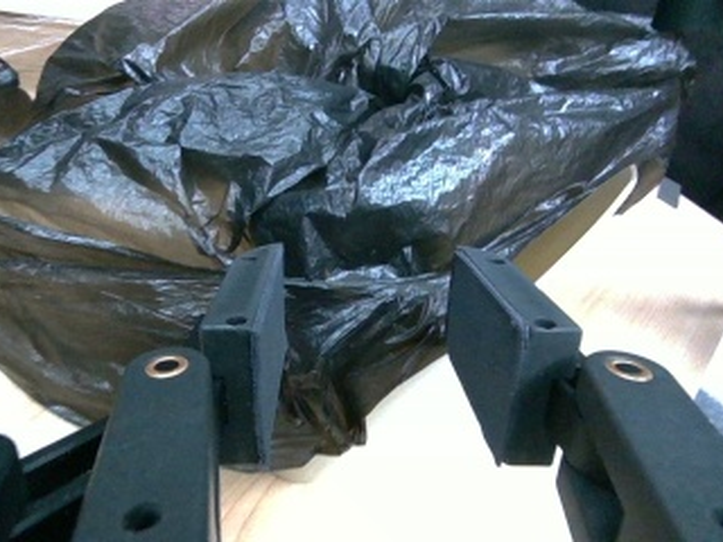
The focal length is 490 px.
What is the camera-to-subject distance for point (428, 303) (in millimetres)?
147

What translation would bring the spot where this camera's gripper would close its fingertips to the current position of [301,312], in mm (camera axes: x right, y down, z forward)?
(-19, 6, 29)

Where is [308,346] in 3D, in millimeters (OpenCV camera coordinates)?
(-16, 22, 140)

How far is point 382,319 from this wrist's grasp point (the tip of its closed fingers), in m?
0.032

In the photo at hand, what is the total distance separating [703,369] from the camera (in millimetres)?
356

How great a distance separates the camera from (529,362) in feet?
0.257

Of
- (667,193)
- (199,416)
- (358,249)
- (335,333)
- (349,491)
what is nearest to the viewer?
(199,416)

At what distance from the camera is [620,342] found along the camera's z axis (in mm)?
347

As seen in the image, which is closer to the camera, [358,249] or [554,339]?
[554,339]

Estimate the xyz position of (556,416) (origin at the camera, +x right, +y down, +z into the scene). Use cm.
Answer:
(3.0, 2.3, 7.9)

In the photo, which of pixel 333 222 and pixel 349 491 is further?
pixel 349 491

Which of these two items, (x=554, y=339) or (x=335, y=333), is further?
(x=335, y=333)

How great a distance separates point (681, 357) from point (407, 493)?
237 millimetres

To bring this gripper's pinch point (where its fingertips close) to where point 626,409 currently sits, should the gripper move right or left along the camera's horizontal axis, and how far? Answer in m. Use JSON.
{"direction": "right", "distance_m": 0.032}

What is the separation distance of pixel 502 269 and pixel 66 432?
7.82 inches

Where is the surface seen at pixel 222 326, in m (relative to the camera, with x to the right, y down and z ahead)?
(-0.021, 0.008, 0.073)

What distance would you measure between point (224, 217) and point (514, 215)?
100 mm

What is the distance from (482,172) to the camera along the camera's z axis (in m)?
0.167

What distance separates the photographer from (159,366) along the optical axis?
2.73 inches

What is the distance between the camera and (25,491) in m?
0.055

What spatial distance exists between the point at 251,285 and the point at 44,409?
0.176 metres

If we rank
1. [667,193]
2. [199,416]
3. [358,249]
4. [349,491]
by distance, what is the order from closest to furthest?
1. [199,416]
2. [358,249]
3. [349,491]
4. [667,193]

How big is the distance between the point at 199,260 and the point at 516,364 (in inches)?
4.58

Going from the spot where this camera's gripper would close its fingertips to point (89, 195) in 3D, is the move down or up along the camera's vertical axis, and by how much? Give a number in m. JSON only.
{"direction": "up", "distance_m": 0.033}

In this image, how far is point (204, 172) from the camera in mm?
164

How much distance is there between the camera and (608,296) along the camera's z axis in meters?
0.372

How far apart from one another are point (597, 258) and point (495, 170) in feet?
0.879
